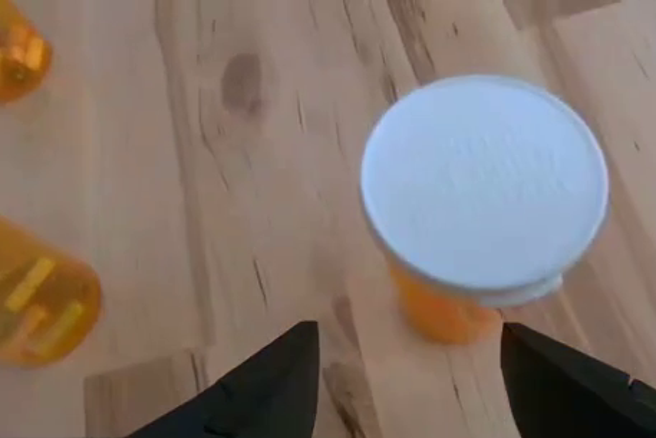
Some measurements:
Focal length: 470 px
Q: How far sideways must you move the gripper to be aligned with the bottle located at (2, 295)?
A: 0.110 metres to the left
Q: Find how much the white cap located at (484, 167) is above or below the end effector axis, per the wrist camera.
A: 0.041 metres up
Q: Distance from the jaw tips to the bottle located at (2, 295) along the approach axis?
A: 0.016 metres
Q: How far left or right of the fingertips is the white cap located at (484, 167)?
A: 0.010 metres to the right
